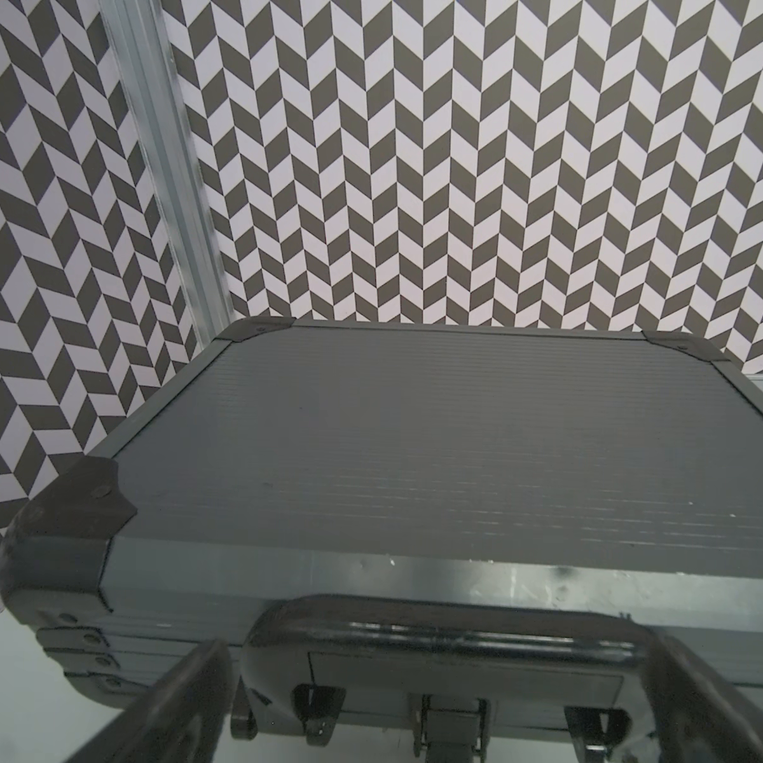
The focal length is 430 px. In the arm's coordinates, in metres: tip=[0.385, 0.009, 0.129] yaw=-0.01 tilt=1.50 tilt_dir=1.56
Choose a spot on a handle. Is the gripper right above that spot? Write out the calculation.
Handle: at (444, 628)
Going straight down, the gripper lands at: (393, 665)
Offset right in the image: about 0.012 m
Offset up in the image: about 0.007 m
Image right, in the arm's axes = (cos(yaw), sin(yaw)) = (cos(-0.01), sin(-0.01)) = (1.000, -0.010)
Image up, in the arm's axes = (-sin(yaw), cos(yaw)) = (0.010, 1.000)
Move = offset right * image right + offset up * image up = 0.012 * (1.000, -0.010) + 0.007 * (0.010, 1.000) = (0.012, 0.007) m
New position = tip + move = (0.385, 0.009) + (0.012, 0.007) = (0.397, 0.016) m
Length of the move = sqrt(0.012^2 + 0.007^2) = 0.014 m
Lined up (within 0.02 m)? 0.014 < 0.02, so yes
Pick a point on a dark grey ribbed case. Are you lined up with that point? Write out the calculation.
Dark grey ribbed case: at (465, 449)
Going straight down, the gripper lands at: (393, 665)
Offset right in the image: about 0.029 m
Offset up in the image: about 0.084 m
Image right, in the arm's axes = (cos(yaw), sin(yaw)) = (cos(-0.01), sin(-0.01)) = (1.000, -0.010)
Image up, in the arm's axes = (-sin(yaw), cos(yaw)) = (0.010, 1.000)
Move = offset right * image right + offset up * image up = 0.029 * (1.000, -0.010) + 0.084 * (0.010, 1.000) = (0.030, 0.084) m
New position = tip + move = (0.385, 0.009) + (0.030, 0.084) = (0.415, 0.093) m
Length of the move = sqrt(0.030^2 + 0.084^2) = 0.089 m
Lined up (within 0.02 m)? 0.089 >= 0.02, so no
